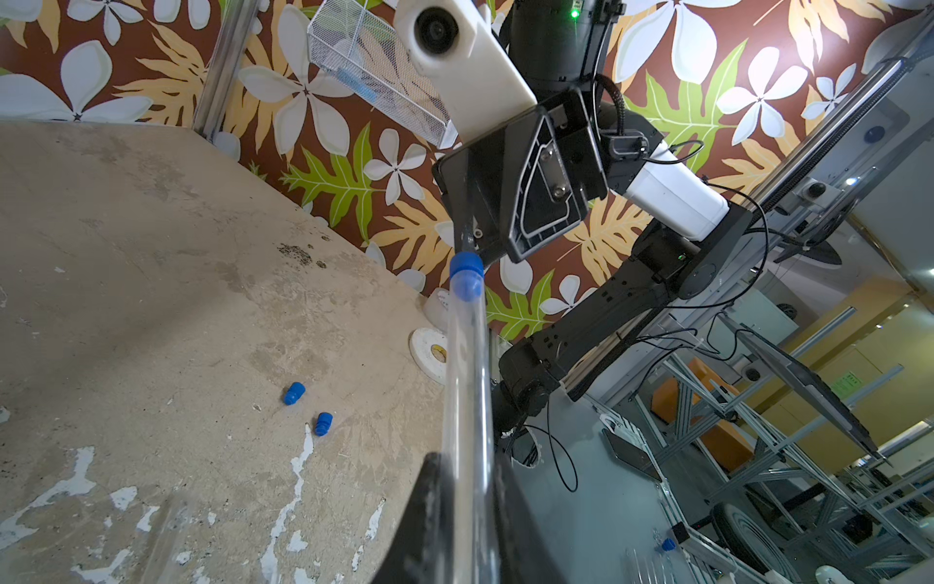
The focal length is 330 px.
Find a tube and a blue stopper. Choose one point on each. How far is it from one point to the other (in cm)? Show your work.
Tube: at (468, 564), depth: about 5.9 cm
Blue stopper: at (296, 390), depth: about 36.9 cm
Offset in the image plane: about 20.0 cm
Depth offset = 36.9 - 5.9 = 31.0 cm
Total distance = sqrt(offset in the image plane^2 + depth offset^2) = sqrt(20.0^2 + 31.0^2) = 36.9 cm
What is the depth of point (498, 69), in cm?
17.7
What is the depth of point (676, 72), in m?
0.607
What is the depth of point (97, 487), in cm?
23.2
